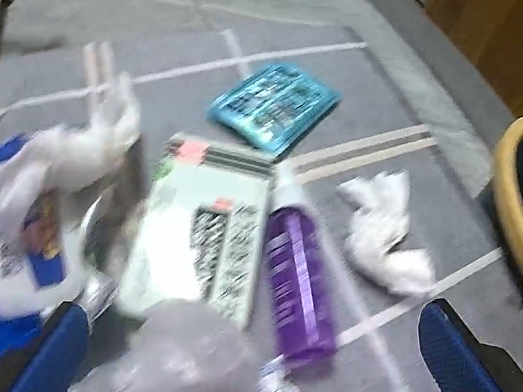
Q: A shout from the camera bounces off each object. Which of the purple bottle @ (300,291) or the teal blister pack @ (272,103) sends its echo back quicker?
(a) the teal blister pack
(b) the purple bottle
A: b
Q: To drag the bin @ (508,185) toward the centre of the photo, which way should it be pulled, right or left?
(a) right
(b) left
A: b
Q: Someone behind the camera is looking at the blue wipes pack @ (0,244). Which way should they turn their head to see the crumpled white tissue, left or right?
(a) right
(b) left
A: a
Q: A person stands across from the camera looking straight at it. To that person, is the teal blister pack @ (272,103) on the left or right side of the crumpled white tissue?
(a) right
(b) left
A: a
Q: True or false: from the camera, it is false that the blue wipes pack @ (0,244) is right of the purple bottle @ (300,291)?
(a) true
(b) false
A: a
